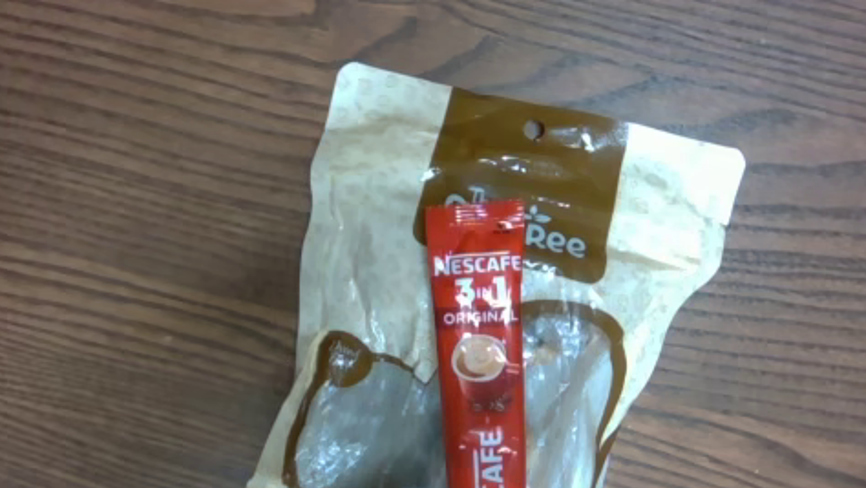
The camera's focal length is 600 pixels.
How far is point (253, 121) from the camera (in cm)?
23.0
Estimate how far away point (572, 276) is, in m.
0.210
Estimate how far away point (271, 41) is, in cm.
22.6
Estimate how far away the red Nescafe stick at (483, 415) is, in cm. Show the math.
Actual size ~ 2.8 cm
Edges: (442, 416), (523, 415)
Size in the image = sqrt((523 - 442)**2 + (416 - 415)**2) = 81 px
Depth = focal length * actual size / size in the image = 600 * 2.8 / 81 = 20.7 cm
